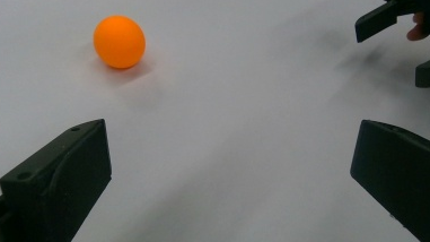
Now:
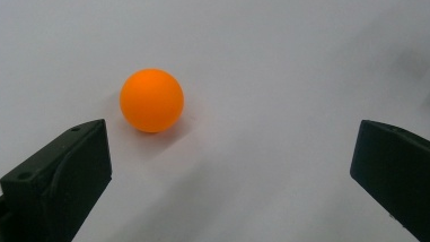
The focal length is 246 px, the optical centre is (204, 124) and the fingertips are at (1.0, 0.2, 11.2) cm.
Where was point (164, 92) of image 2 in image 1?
[129, 35]
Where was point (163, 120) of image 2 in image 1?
[129, 58]
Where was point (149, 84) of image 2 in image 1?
[117, 26]
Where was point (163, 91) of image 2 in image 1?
[128, 34]
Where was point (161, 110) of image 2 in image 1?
[127, 46]
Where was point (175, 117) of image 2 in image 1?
[139, 55]
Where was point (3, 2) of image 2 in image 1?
out of view
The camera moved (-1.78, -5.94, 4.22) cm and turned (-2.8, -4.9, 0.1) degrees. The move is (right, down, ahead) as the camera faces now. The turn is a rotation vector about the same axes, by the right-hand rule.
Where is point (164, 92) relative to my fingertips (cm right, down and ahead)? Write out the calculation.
Same point in image 1: (129, 35)
Lens distortion: small
Corrected for the turn = (129, 35) rotated by (2.8, 4.9, -0.1) degrees = (150, 23)
Shift in y = 23 - 92 = -69 px
Pixels from centre = 23 - 124 = -101 px
Depth = (focal length * move down - pixels from centre * move ahead) / shift = (246 * (-5.94) - (-101) * 4.22) / (-69) = (-1461.24 - (-426.22)) / (-69) = -1035.02 / (-69) = 15.0 cm
Right of the camera = (x - centre x) * depth / focal length = (164 - 204) * 15.0 / 246 = -2.4 cm
Down from the camera = (y - centre y) * depth / focal length = (92 - 124) * 15.0 / 246 = -2.0 cm
From the fingertips = (right, down, depth) - fingertips = (-2.4, -2.0, 15.0) - (1.0, 0.2, 11.2) = (-3.4, -2.2, 3.8) cm
If I closed now, would that point be between the fingertips? no
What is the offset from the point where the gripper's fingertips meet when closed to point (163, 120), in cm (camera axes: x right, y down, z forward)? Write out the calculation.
Same point in image 1: (129, 58)
Lens distortion: small
Corrected for the turn = (129, 58) rotated by (2.8, 4.9, -0.1) degrees = (150, 47)
Shift in y = 47 - 120 = -73 px
Pixels from centre = 47 - 124 = -77 px
Depth = (focal length * move down - pixels from centre * move ahead) / shift = (246 * (-5.94) - (-77) * 4.22) / (-73) = (-1461.24 - (-324.94)) / (-73) = -1136.3 / (-73) = 15.6 cm
Right of the camera = (x - centre x) * depth / focal length = (163 - 204) * 15.6 / 246 = -2.6 cm
Down from the camera = (y - centre y) * depth / focal length = (120 - 124) * 15.6 / 246 = -0.3 cm
From the fingertips = (right, down, depth) - fingertips = (-2.6, -0.3, 15.6) - (1.0, 0.2, 11.2) = (-3.6, -0.5, 4.4) cm
If I closed now, would that point be between the fingertips? no
